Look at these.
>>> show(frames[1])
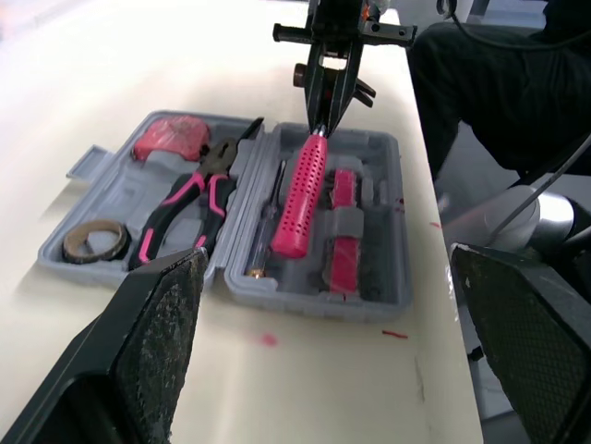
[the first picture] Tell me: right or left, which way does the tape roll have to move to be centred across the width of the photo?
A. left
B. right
B

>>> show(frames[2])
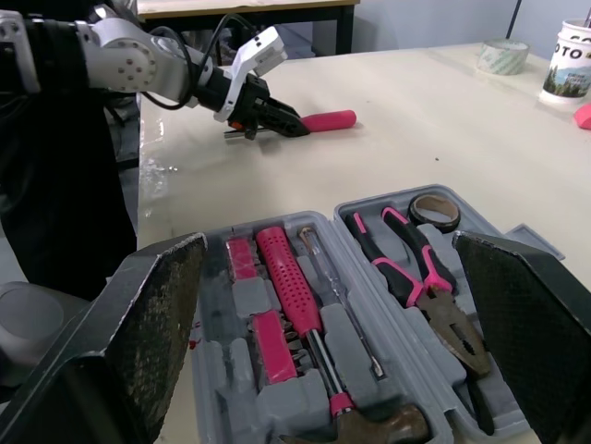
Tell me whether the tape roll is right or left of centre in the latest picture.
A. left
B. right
B

